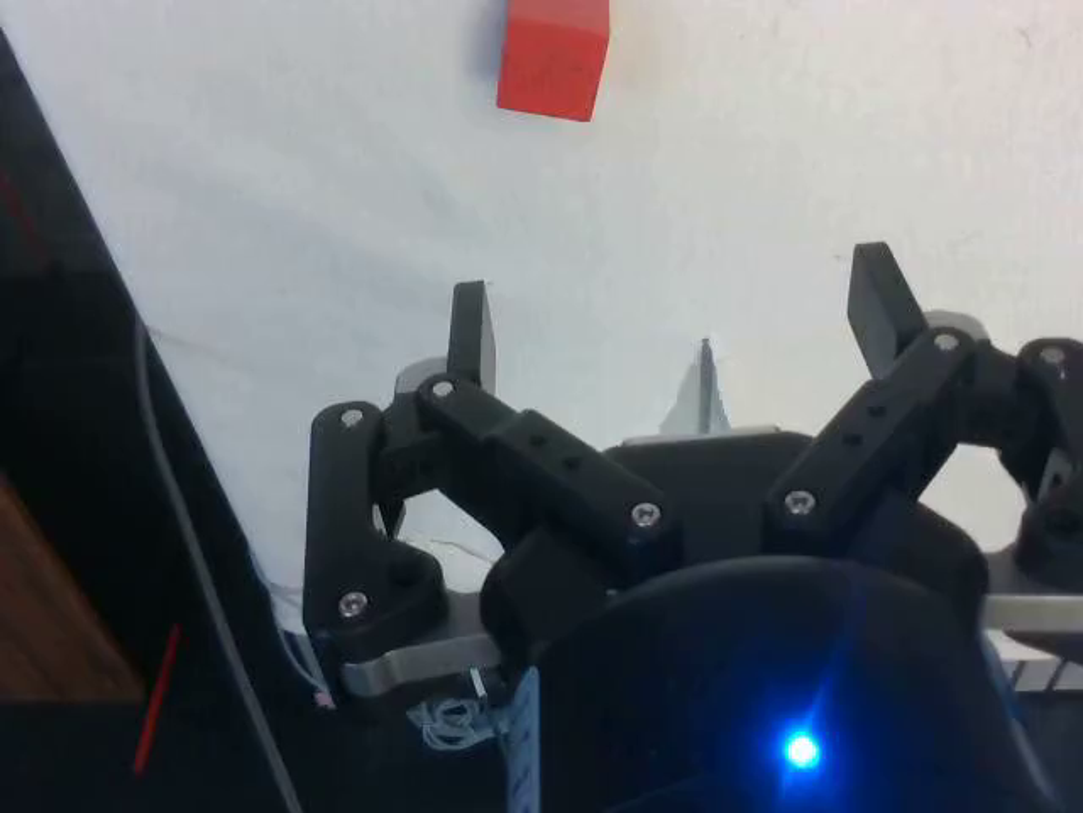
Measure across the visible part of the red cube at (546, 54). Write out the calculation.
True size ≈ 4.8 cm
Opposite edges: (504, 49), (603, 62)
Apparent size = √((603 - 504)² + (62 - 49)²) = 100 px
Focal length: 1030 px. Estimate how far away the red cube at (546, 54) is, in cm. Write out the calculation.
Depth = focal length · true size / apparent size = 1030 · 4.8 / 100 = 49.4 cm
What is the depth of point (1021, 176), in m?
0.607
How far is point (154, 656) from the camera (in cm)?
114.2
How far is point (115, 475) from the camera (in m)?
1.061
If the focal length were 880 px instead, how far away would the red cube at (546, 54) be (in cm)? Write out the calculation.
Depth = focal length · true size / apparent size = 880 · 4.8 / 100 = 42.2 cm
